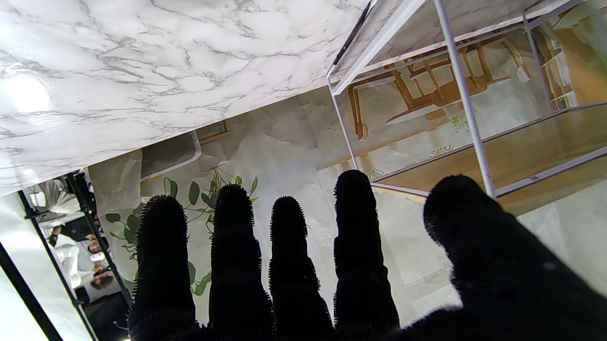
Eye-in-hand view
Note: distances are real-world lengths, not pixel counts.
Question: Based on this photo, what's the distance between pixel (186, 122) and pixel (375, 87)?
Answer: around 53.6 cm

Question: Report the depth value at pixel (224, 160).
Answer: around 67.1 cm

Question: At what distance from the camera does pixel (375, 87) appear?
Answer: around 72.0 cm

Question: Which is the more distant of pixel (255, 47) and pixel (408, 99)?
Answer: pixel (408, 99)

